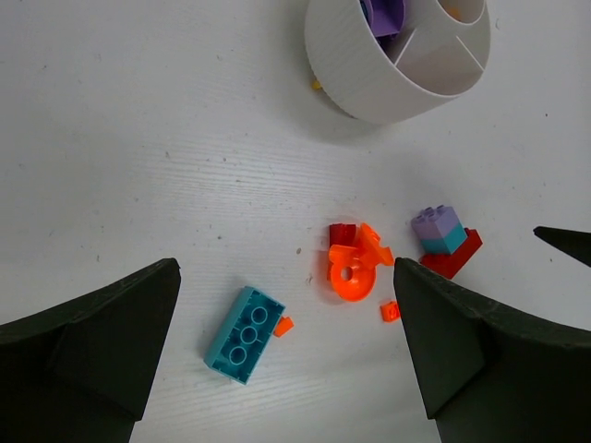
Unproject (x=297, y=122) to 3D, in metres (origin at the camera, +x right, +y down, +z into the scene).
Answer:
(0.000, -0.093, 0.323)

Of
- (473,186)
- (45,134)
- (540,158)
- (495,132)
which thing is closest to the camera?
(45,134)

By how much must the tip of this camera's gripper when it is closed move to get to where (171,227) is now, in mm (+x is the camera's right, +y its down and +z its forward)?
(-88, -16, 116)

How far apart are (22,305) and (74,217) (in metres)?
0.06

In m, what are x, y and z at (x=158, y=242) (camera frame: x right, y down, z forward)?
(-0.101, 0.011, 0.261)

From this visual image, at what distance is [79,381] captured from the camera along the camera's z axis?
0.09 m

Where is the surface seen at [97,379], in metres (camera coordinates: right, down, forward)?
(-0.052, 0.039, 0.092)

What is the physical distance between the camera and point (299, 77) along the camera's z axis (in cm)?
32.8

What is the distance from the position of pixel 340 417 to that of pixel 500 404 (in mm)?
281

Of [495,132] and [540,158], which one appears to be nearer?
[495,132]

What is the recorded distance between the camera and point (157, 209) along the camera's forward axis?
262 mm

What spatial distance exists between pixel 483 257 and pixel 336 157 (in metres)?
0.23

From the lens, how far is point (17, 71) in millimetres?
229

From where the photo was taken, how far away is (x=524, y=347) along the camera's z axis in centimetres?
6.3

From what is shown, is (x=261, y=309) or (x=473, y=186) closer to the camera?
(x=261, y=309)

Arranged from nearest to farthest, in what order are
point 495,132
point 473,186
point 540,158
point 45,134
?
point 45,134 → point 473,186 → point 495,132 → point 540,158

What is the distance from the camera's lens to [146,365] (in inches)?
4.71

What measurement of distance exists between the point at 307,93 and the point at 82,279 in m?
0.24

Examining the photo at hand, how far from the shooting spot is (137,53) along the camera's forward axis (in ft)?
0.87

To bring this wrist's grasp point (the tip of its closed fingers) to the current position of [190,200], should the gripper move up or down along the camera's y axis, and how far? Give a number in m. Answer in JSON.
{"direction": "up", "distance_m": 0.036}

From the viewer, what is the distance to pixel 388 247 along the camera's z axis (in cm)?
34.8

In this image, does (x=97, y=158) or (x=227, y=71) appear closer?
(x=97, y=158)

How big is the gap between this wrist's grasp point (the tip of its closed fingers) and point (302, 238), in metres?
0.17

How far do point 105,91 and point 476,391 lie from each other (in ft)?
0.92

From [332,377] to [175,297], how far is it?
0.708 ft

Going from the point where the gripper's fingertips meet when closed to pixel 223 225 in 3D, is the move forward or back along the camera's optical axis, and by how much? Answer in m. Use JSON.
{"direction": "forward", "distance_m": 0.135}

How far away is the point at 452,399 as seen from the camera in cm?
9.5
